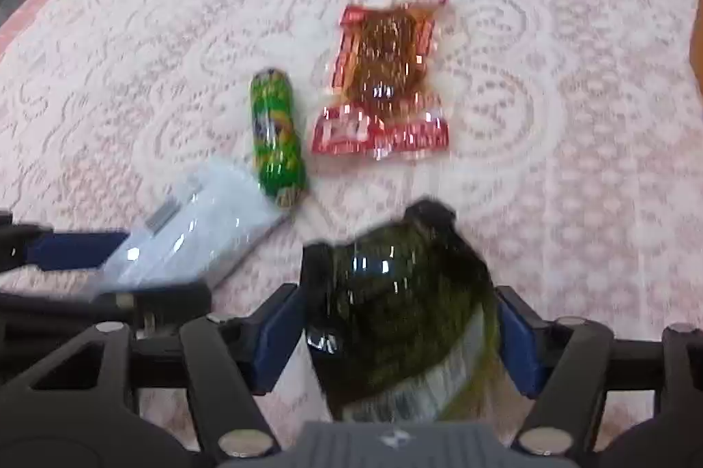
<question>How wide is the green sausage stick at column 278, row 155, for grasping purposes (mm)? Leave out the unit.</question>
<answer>20</answer>
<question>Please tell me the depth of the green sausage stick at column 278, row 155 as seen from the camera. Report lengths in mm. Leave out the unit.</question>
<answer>224</answer>
